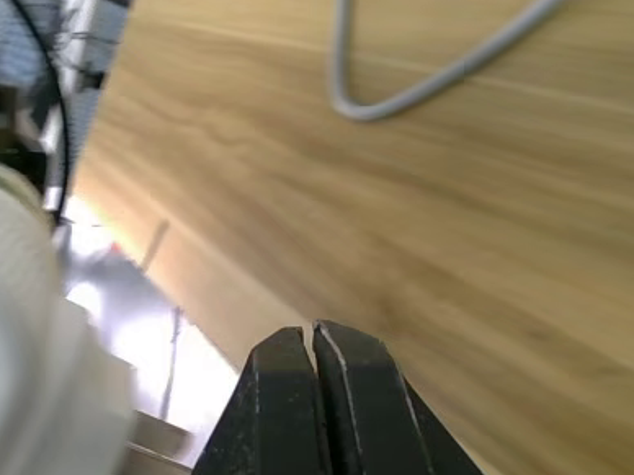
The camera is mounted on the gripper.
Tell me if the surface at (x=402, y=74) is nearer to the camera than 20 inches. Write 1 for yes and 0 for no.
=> 1
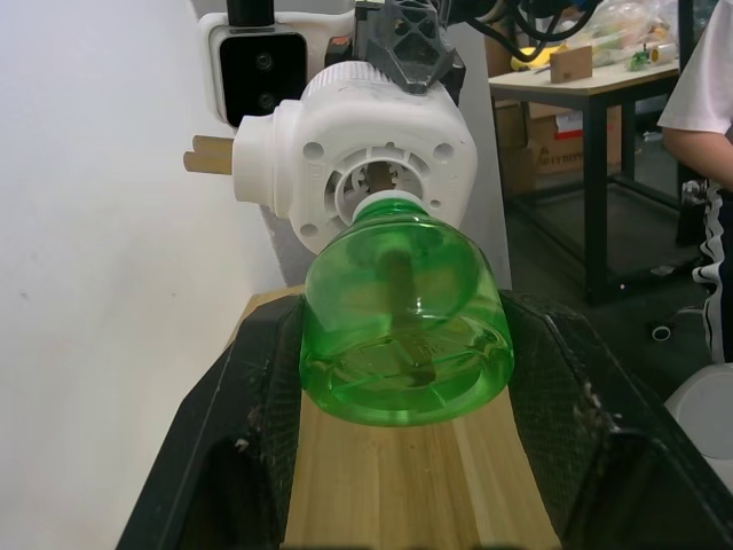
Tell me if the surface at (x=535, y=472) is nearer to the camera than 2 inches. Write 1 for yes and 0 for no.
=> 0
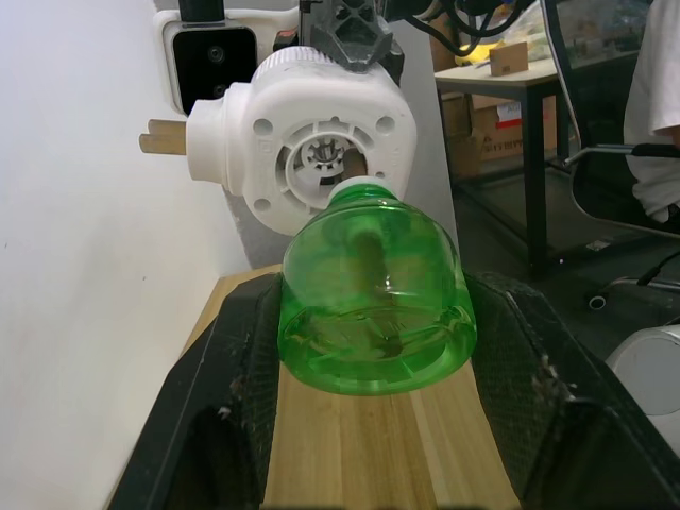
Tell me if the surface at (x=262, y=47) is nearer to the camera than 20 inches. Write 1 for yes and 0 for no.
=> 1
